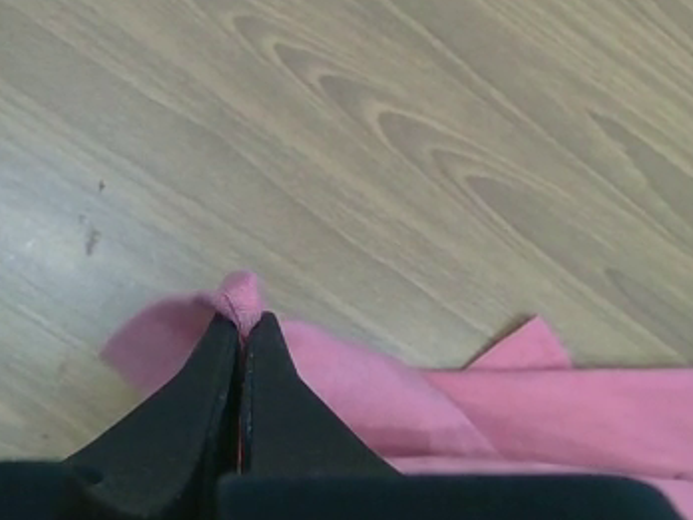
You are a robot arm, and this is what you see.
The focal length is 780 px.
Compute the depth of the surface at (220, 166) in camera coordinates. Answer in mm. 364 mm
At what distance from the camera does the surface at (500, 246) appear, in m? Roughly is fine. 0.41 m
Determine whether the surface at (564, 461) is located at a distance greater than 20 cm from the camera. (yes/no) yes
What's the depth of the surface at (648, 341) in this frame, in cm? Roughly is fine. 44 cm
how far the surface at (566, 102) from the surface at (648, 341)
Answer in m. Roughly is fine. 0.14 m
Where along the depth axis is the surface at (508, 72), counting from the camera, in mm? 428 mm
